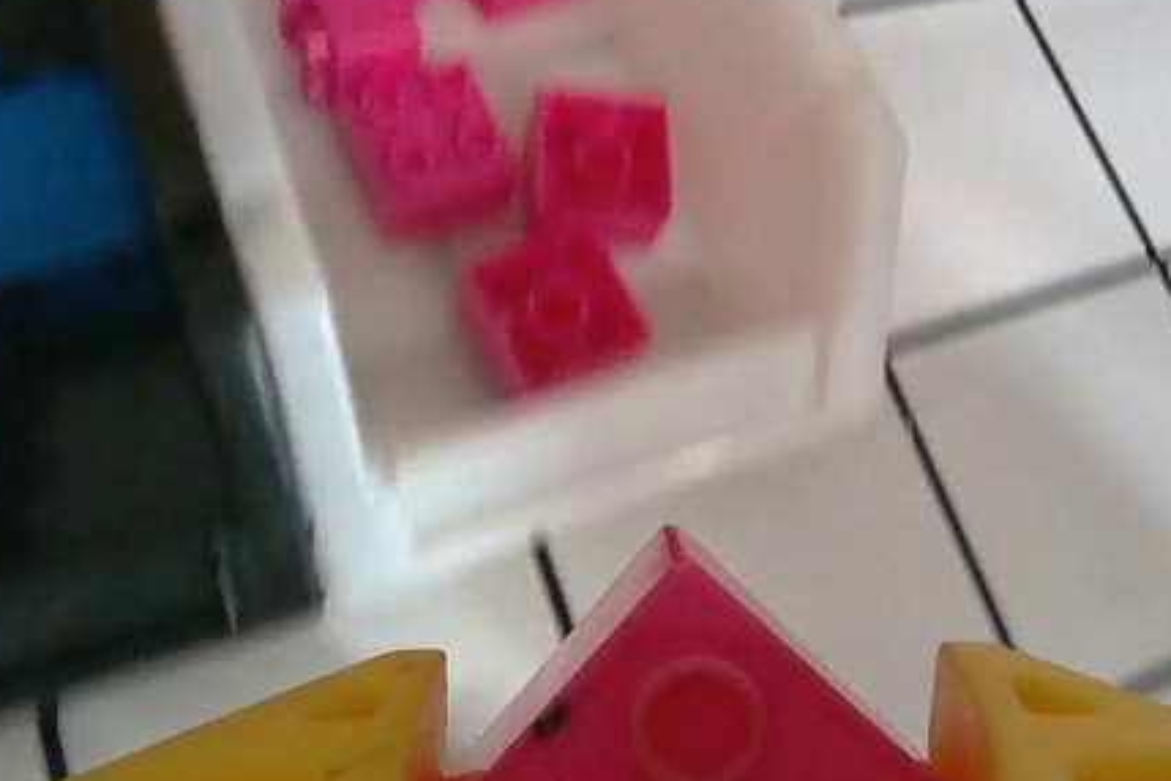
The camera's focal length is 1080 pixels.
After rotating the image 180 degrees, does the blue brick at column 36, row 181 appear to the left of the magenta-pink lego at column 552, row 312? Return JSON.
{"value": "no"}
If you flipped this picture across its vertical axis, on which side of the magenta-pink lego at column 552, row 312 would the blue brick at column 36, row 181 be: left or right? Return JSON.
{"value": "right"}
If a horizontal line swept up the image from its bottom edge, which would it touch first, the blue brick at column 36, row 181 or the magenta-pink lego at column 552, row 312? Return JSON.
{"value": "the magenta-pink lego"}
